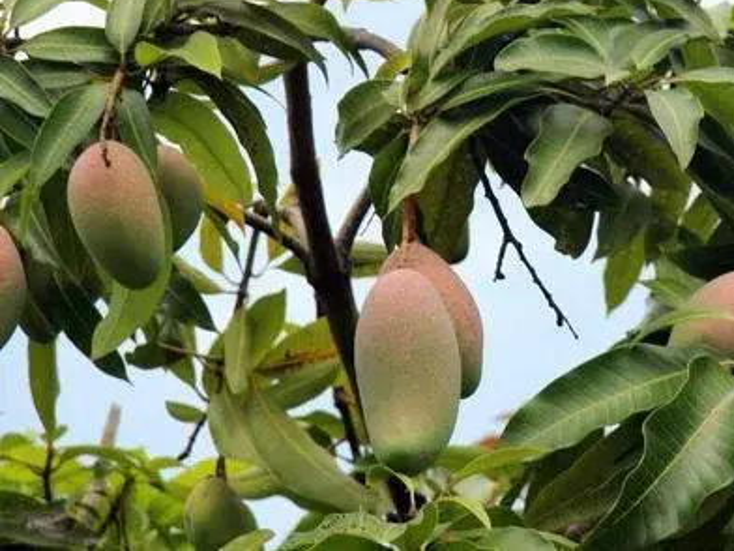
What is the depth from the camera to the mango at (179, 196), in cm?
437.5
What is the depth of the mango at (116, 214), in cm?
420.0
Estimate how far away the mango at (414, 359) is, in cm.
409.7
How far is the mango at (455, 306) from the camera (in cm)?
418.6
